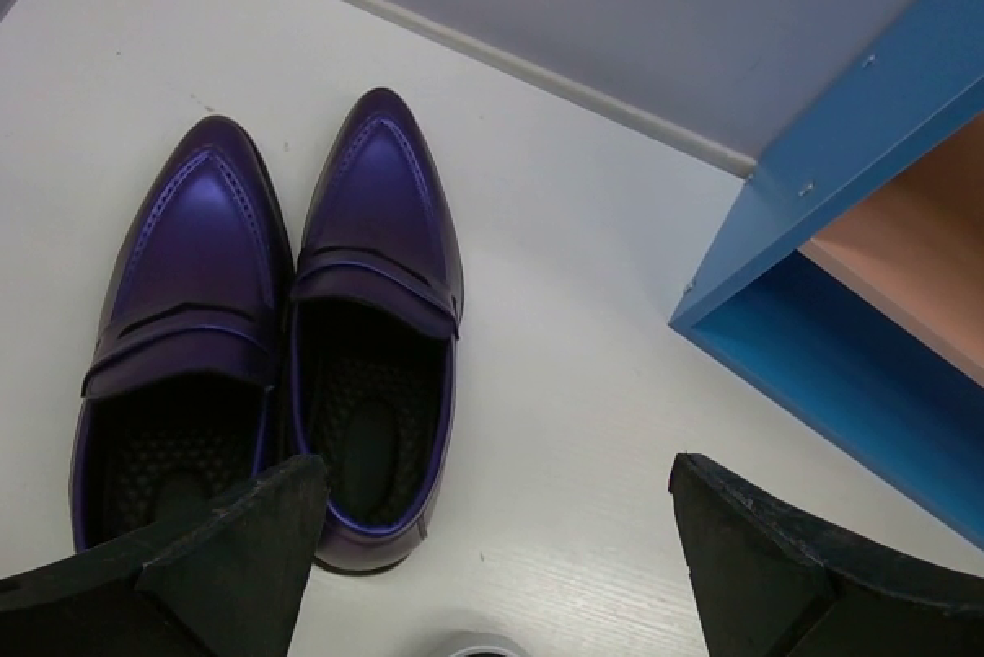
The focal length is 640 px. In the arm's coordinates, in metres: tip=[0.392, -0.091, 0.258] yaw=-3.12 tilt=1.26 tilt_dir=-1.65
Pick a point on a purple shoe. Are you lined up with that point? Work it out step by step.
Purple shoe: at (378, 286)
Spot straight below the gripper: (406, 550)
Error right in the picture: about -0.023 m
Error up in the picture: about 0.128 m
Picture right, in the arm's axes = (cos(yaw), sin(yaw)) = (cos(-3.12), sin(-3.12)) = (-1.000, -0.022)
Picture up, in the arm's axes = (-sin(yaw), cos(yaw)) = (0.022, -1.000)
Move = error right * picture right + error up * picture up = -0.023 * (-1.000, -0.022) + 0.128 * (0.022, -1.000) = (0.026, -0.127) m
Target = tip + move = (0.392, -0.091) + (0.026, -0.127) = (0.418, -0.218) m
Distance to move = sqrt(0.026^2 + (-0.127)^2) = 0.130 m
Lined up (within 0.02 m)? 0.130 >= 0.02, so no
